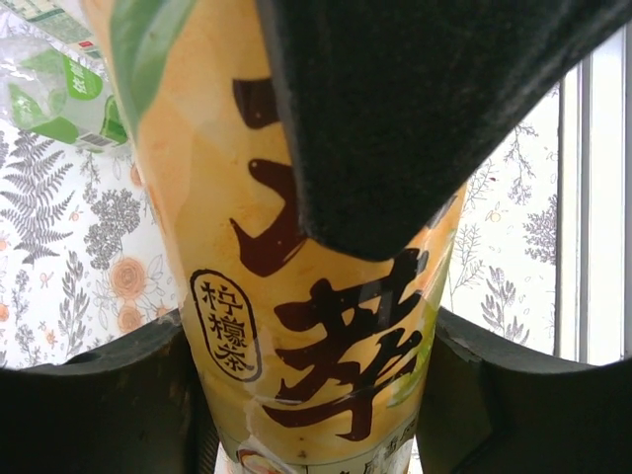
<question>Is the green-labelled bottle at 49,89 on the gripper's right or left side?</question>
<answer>left</answer>
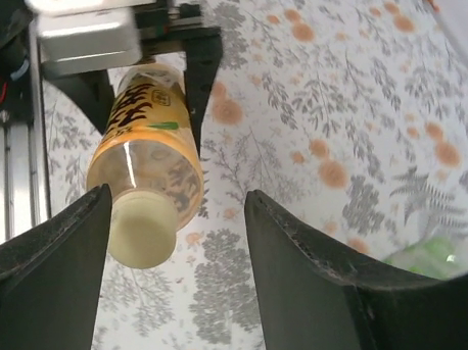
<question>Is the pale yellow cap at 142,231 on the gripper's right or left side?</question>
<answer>left</answer>
